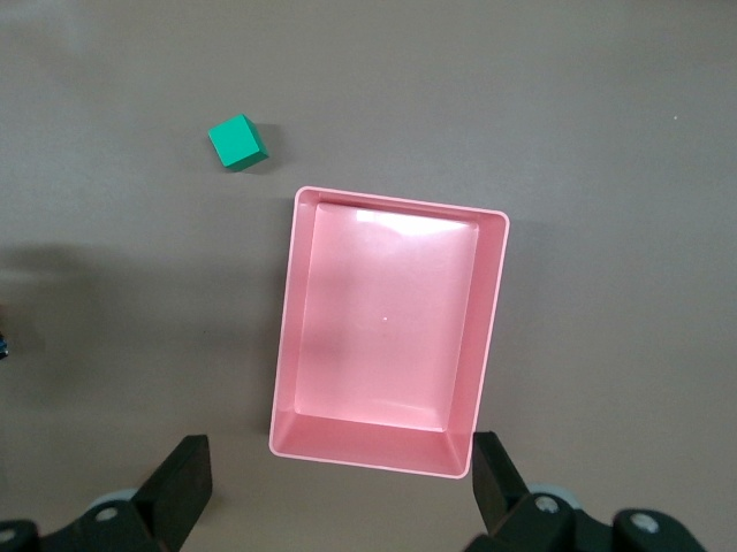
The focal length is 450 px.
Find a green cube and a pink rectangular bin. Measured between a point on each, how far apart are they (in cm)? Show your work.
Green cube: at (236, 140), depth ~ 54.4 cm
Pink rectangular bin: at (393, 278), depth ~ 60.7 cm
Gap in the image plane ~ 25.8 cm
Depth gap = 60.7 - 54.4 = 6.3 cm
Distance = sqrt(gap in the image plane**2 + depth gap**2) = sqrt(25.8**2 + 6.3**2) = 26.6 cm
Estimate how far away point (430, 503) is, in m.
0.642
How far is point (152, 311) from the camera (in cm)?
62.0
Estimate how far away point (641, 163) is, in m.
0.585
